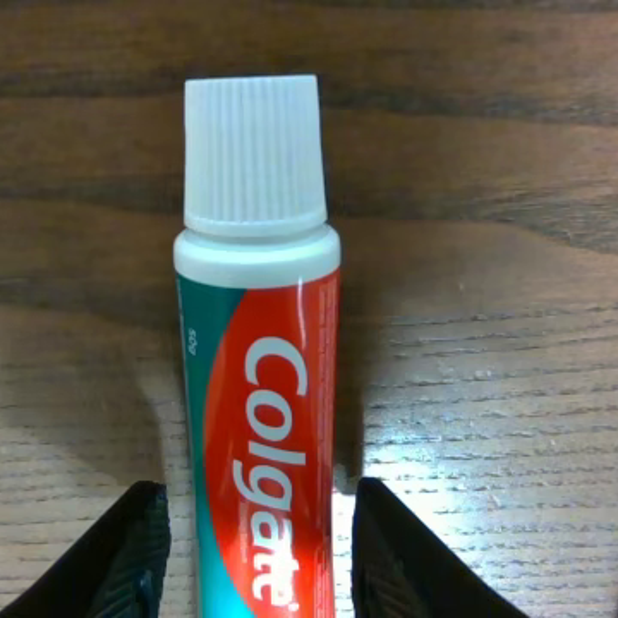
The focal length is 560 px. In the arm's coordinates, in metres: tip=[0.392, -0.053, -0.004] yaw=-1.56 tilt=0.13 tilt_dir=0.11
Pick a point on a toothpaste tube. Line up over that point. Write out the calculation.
Toothpaste tube: pixel (260, 395)
Where the gripper would land: (239, 507)
Error right in the image ≈ 0.002 m
Error up in the image ≈ 0.027 m
Image right, in the arm's axes = (cos(yaw), sin(yaw)) = (cos(-1.56), sin(-1.56)) = (0.011, -1.000)
Image up, in the arm's axes = (-sin(yaw), cos(yaw)) = (1.000, 0.011)
Move = error right × image right + error up × image up = 0.002 × (0.011, -1.000) + 0.027 × (1.000, 0.011) = (0.027, -0.002) m
Target = tip + move = (0.392, -0.053) + (0.027, -0.002) = (0.419, -0.055) m
Length of the move = √(0.027² + (-0.002)²) = 0.027 m
Lined up before the move (within 0.02 m)? 0.027 ≥ 0.02, so no
